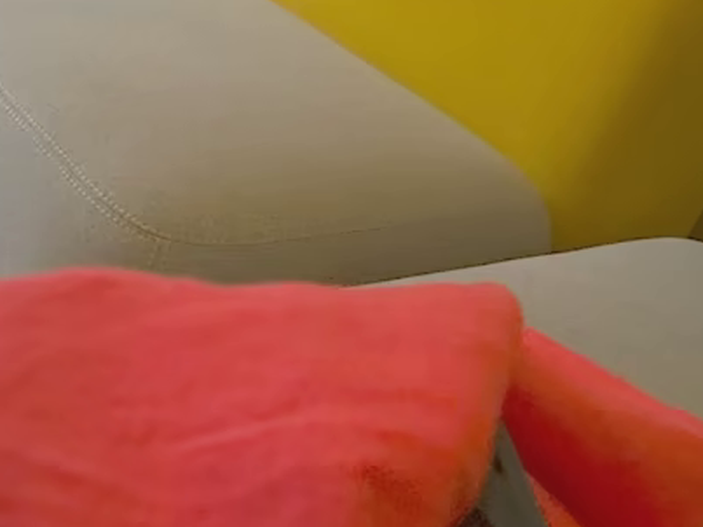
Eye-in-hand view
(1) Compute the depth of point (281, 72) in camera coordinates. Measure in inches.
Solution: Around 34.6 inches.
(2) how far apart point (260, 34) and point (564, 46)
Measure in inches.
Solution: Around 13.3 inches.
(3) Find the depth of point (297, 68). Measure in inches.
Solution: Around 35.4 inches.
(4) Can you tell how far point (670, 232) is from the camera in inches?
Solution: Around 38.9 inches.
(5) Along the viewing direction, how far away is point (564, 46) in inches?
Solution: Around 35.9 inches.
(6) What distance separates point (670, 232) from point (281, 72) in inches?
Solution: Around 19.1 inches.
